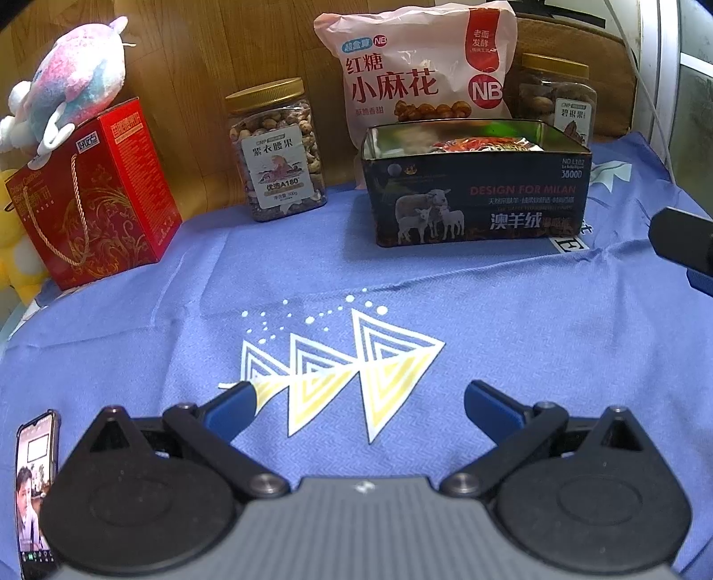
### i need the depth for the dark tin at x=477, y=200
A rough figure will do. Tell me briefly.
Relative to the camera, the dark tin at x=477, y=200 sits at a depth of 26 centimeters.

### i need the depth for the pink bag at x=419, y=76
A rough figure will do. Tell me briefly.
Relative to the camera, the pink bag at x=419, y=76 sits at a depth of 29 centimeters.

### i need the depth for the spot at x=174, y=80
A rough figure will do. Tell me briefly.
Relative to the camera, the spot at x=174, y=80 sits at a depth of 30 centimeters.

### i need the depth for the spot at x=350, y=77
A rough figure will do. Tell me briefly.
Relative to the camera, the spot at x=350, y=77 sits at a depth of 31 centimeters.

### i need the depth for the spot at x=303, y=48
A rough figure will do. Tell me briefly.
Relative to the camera, the spot at x=303, y=48 sits at a depth of 31 centimeters.

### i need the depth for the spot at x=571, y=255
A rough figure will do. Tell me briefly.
Relative to the camera, the spot at x=571, y=255 sits at a depth of 24 centimeters.

